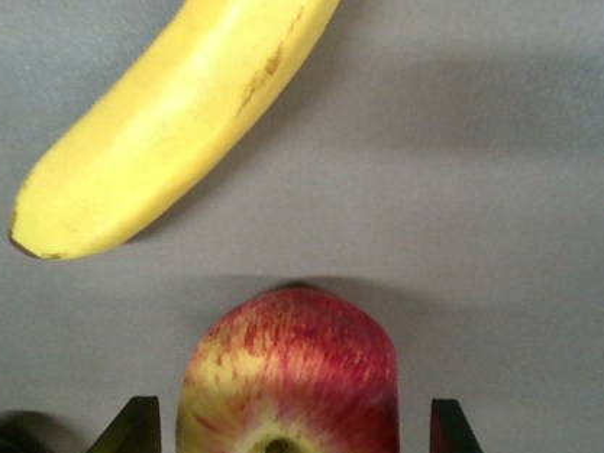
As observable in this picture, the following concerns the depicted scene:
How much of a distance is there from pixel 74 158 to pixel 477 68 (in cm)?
12.5

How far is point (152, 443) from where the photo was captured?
6.04 inches

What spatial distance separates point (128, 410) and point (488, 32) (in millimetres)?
152

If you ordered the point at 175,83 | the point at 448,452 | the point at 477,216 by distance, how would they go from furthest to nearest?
the point at 477,216
the point at 175,83
the point at 448,452

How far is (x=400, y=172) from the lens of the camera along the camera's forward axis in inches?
7.35

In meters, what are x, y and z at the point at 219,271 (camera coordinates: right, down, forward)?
(-0.029, 0.016, 0.203)

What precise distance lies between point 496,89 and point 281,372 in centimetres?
11.1

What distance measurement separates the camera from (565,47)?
0.561 feet

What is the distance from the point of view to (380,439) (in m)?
0.144

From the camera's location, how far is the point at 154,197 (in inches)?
6.52

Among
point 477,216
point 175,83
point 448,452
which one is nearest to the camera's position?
point 448,452

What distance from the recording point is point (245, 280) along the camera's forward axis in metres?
0.202

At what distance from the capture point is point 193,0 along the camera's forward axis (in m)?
0.148

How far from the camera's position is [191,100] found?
0.151 metres

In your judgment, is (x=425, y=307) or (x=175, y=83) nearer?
(x=175, y=83)

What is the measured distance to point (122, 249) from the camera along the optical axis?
0.205 metres

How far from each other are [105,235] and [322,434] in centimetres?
8.7

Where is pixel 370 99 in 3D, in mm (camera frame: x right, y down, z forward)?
(22, -42, 182)

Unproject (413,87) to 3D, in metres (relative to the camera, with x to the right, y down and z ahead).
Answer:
(0.036, -0.045, 0.180)

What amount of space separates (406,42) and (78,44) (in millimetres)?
108

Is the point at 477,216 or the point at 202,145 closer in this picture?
the point at 202,145

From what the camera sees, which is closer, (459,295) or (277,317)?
(277,317)

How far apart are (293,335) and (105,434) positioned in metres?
0.052
